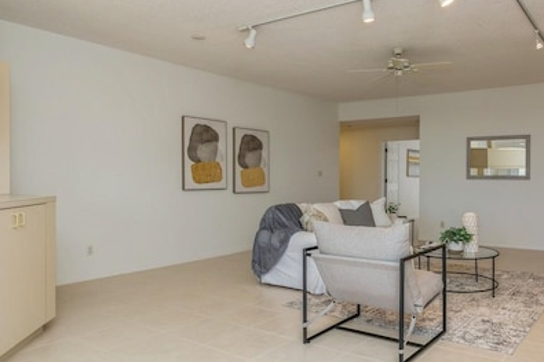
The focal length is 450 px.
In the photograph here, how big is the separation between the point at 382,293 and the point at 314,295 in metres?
1.62

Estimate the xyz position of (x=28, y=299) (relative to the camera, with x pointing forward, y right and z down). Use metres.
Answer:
(3.35, -1.63, 0.80)

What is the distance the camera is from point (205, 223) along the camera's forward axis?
6630 mm

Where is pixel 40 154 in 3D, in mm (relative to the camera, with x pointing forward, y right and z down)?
(5046, -2357, -278)

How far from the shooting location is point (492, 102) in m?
7.10

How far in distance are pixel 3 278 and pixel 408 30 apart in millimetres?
3933

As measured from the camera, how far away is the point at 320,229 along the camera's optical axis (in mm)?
3158

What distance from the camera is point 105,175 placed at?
556cm

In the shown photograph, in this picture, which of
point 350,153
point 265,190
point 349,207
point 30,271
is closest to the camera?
point 30,271

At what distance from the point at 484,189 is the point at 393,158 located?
124 inches

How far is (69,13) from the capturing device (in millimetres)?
4391

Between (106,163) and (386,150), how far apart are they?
21.7 ft

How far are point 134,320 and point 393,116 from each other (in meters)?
6.07

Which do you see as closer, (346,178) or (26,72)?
(26,72)

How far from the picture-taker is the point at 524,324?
3.38 metres

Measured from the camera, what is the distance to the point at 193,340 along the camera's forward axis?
133 inches

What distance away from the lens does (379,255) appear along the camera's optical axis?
9.48 ft

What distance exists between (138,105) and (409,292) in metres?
4.24

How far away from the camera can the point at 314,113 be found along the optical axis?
28.0 feet

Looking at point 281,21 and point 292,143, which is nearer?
point 281,21

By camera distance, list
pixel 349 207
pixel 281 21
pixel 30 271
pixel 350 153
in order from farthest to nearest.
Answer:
pixel 350 153 → pixel 349 207 → pixel 281 21 → pixel 30 271

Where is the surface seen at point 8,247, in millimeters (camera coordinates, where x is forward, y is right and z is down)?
(3139, -1643, 414)
